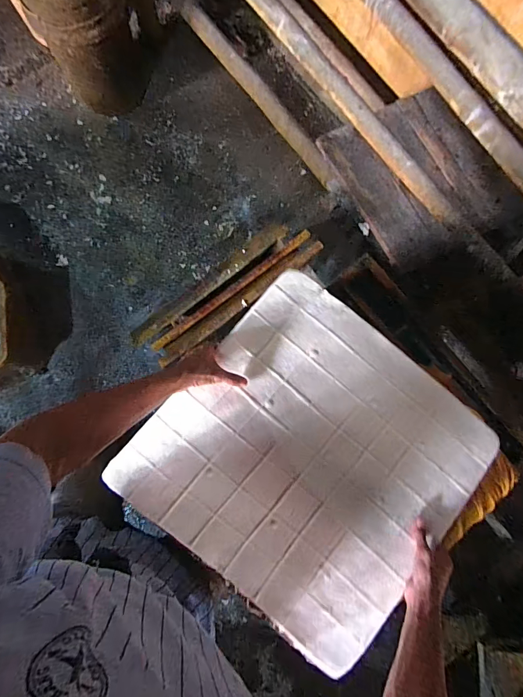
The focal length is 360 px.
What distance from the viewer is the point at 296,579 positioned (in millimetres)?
603

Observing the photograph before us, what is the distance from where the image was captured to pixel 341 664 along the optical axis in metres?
0.585

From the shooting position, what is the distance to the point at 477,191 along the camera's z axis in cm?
112.9

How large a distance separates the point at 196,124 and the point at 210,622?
1.668m

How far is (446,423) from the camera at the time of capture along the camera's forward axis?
657 millimetres

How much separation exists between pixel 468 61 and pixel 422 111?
21.91 inches

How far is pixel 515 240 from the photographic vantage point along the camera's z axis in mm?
1106

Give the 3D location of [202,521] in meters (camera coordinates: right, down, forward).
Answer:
(-0.098, 0.288, 0.598)

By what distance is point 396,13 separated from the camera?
3.366ft

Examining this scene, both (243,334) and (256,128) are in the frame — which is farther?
(256,128)

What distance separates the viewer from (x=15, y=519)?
275 millimetres

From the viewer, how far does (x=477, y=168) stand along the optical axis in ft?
3.733

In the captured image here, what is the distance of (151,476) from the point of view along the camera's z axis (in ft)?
1.972

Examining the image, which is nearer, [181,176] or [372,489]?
[372,489]

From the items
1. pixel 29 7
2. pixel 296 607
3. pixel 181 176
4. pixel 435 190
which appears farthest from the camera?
pixel 181 176

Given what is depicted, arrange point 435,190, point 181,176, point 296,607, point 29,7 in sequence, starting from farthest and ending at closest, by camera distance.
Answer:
point 181,176, point 29,7, point 435,190, point 296,607

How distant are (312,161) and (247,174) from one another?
1.042ft

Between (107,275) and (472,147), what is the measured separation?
134.6 cm

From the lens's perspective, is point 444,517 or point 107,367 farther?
point 107,367

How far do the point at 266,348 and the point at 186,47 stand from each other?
5.012 ft

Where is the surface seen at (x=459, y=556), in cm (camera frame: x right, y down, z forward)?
(55.6, 58.6, 101.0)

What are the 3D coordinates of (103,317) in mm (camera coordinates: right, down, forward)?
(-608, -119, 1379)

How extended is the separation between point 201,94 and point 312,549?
1703mm
